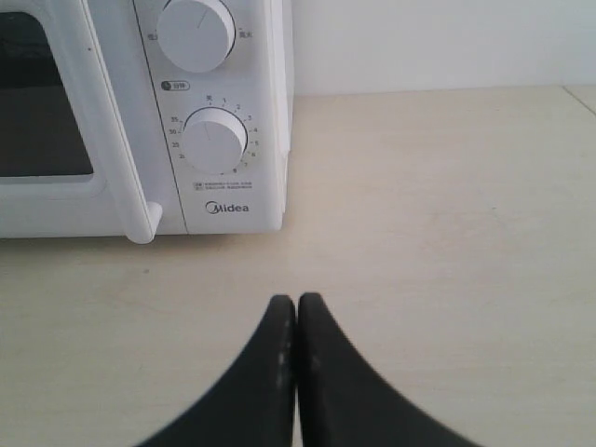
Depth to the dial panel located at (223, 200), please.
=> 14.4 in
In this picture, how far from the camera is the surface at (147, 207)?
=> 14.1 in
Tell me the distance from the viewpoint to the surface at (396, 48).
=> 24.6 in
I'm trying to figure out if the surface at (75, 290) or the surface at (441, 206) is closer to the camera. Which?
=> the surface at (75, 290)
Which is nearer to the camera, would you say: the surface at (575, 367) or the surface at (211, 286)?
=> the surface at (575, 367)
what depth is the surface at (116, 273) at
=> 14.9 in
